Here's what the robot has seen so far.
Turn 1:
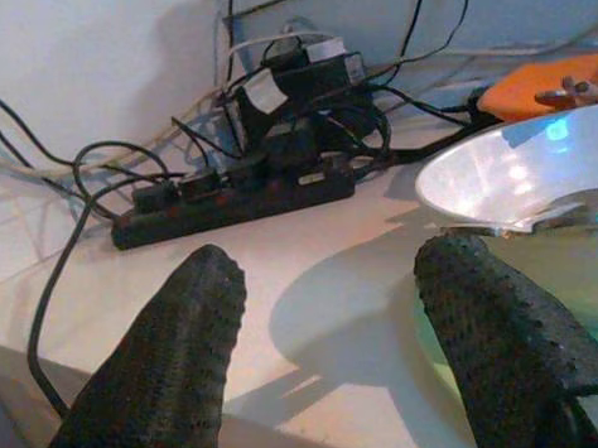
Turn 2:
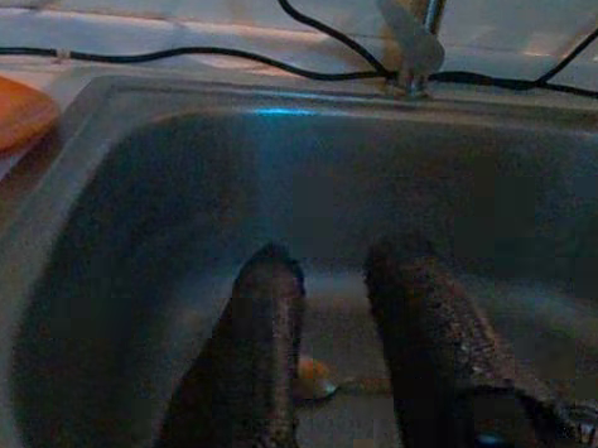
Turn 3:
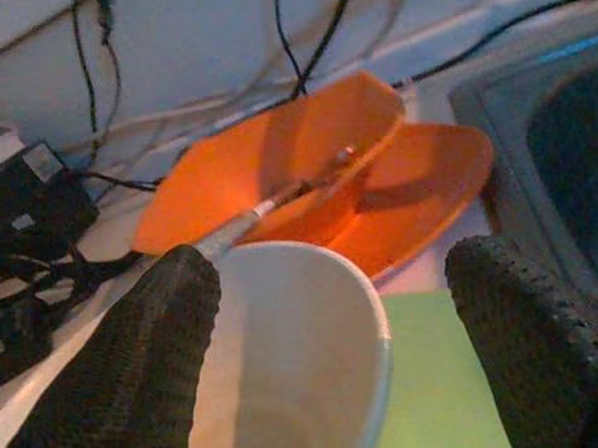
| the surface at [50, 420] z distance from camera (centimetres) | 6 |
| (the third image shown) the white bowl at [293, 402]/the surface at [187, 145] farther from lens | surface at [187, 145] |
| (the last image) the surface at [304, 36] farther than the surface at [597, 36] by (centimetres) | 8 |
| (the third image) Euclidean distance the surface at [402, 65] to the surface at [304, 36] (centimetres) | 9 |
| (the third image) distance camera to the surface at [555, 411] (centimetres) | 7 |
